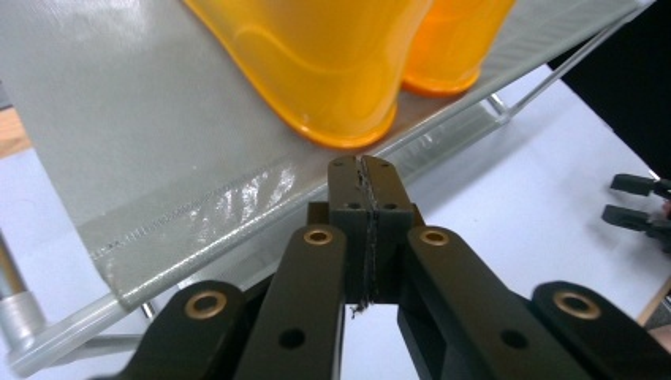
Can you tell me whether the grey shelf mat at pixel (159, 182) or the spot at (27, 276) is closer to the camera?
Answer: The grey shelf mat at pixel (159, 182).
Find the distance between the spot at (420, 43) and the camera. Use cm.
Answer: 17.6 cm.
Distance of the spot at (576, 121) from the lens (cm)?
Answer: 49.2 cm.
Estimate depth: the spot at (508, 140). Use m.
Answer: 0.452 m.
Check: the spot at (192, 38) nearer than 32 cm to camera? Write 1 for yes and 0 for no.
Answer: 1
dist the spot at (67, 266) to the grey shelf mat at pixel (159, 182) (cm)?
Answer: 21.7 cm.
